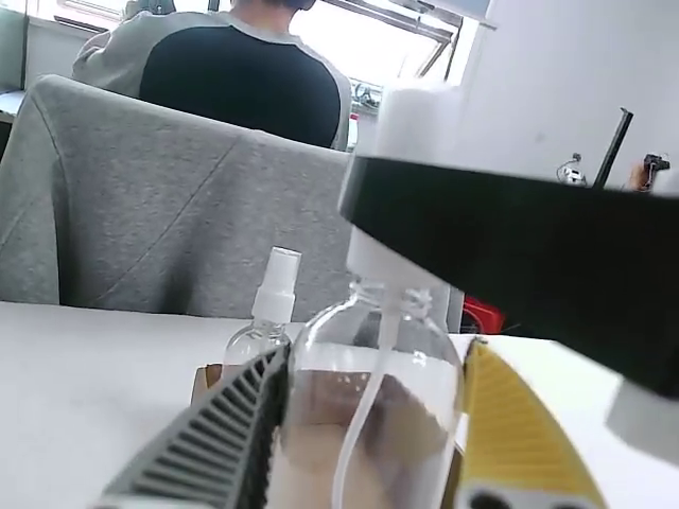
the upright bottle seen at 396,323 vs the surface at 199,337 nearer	The upright bottle seen at 396,323
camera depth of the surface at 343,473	0.103 m
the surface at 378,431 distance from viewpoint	0.102 m
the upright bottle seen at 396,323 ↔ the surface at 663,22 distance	3.403 m
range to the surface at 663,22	2.670 m
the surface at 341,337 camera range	0.107 m
